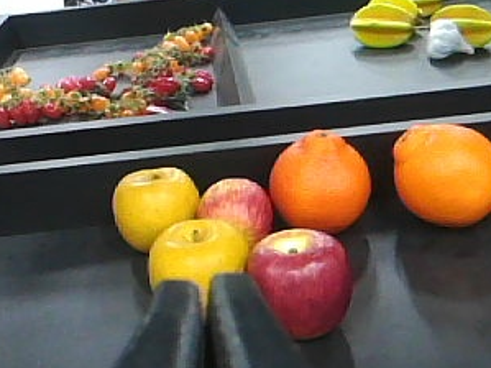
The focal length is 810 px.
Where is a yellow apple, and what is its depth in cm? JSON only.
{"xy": [197, 253], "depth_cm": 62.6}
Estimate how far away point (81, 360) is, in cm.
61.8
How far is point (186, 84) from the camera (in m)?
1.22
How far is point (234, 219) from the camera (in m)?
0.71
